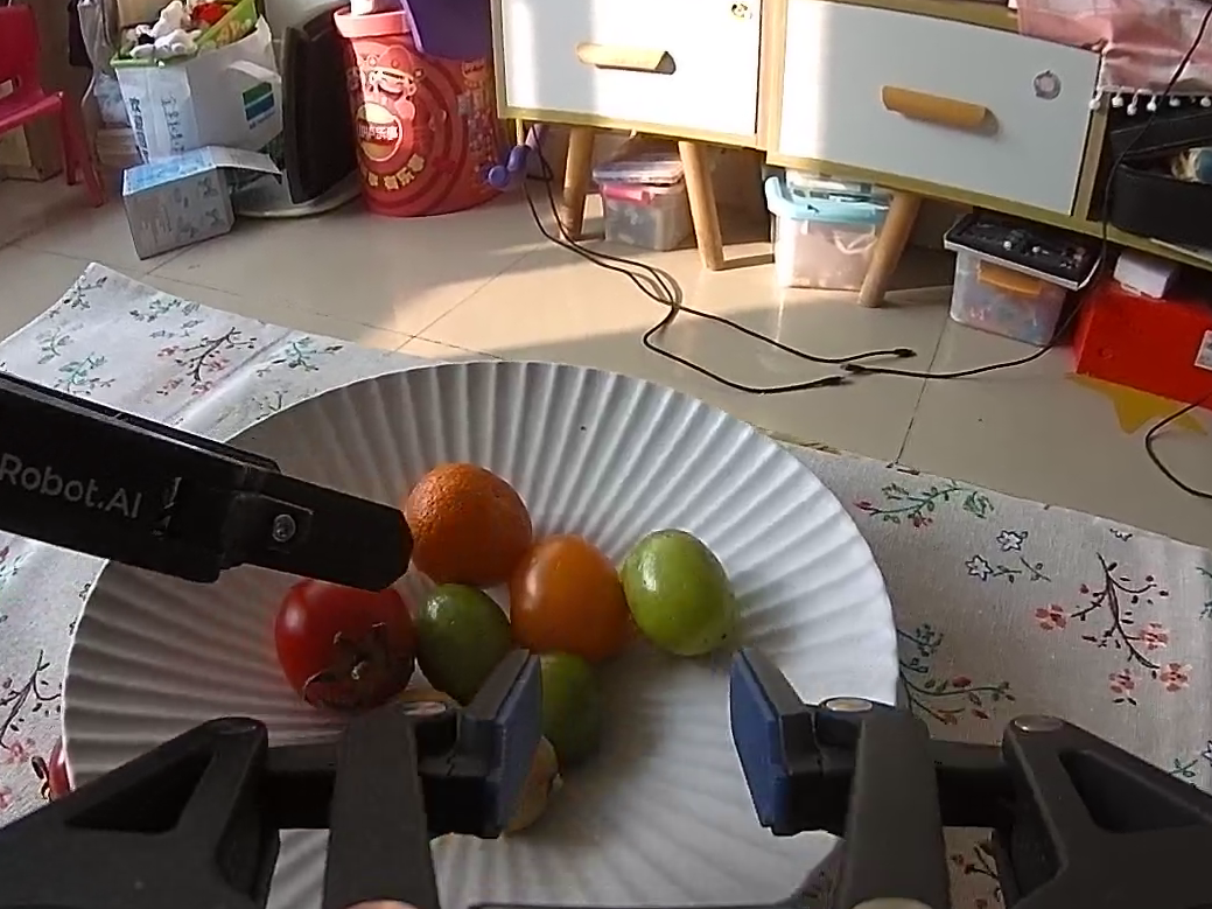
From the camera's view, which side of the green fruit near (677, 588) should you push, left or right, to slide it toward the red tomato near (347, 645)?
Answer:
right
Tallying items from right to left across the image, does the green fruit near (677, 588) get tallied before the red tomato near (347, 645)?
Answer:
yes
